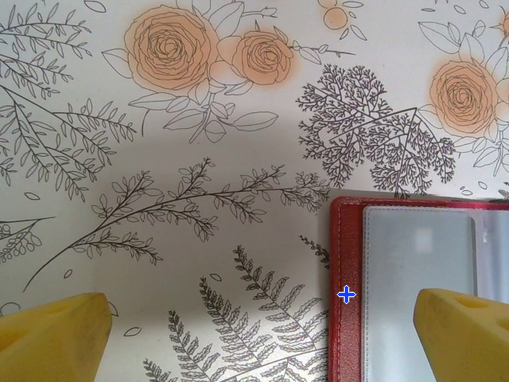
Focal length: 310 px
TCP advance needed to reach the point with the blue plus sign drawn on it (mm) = 32
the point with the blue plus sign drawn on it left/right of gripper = right
